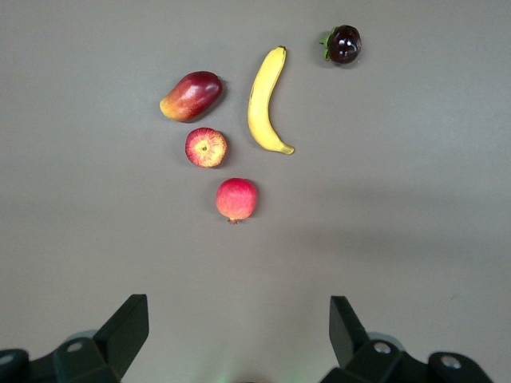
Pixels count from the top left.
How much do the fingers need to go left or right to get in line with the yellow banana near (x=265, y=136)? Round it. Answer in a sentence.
The horizontal offset in the image from the tool tip to the yellow banana near (x=265, y=136) is 2 cm to the right.
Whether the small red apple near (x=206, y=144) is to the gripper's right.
No
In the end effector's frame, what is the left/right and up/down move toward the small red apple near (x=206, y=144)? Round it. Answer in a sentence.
In the gripper's frame, pointing the fingers straight at the small red apple near (x=206, y=144) calls for a shift of 8 cm to the left and 12 cm up.
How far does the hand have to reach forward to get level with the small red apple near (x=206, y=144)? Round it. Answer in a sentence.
The approach depth from the fingertips to the small red apple near (x=206, y=144) is about 40 cm.
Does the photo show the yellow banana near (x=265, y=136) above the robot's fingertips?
Yes.
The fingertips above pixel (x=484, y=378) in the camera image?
Yes.
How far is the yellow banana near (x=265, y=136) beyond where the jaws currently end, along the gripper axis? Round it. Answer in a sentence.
Along the gripper's pointing direction, the yellow banana near (x=265, y=136) lies ahead of the fingertips by 42 cm.
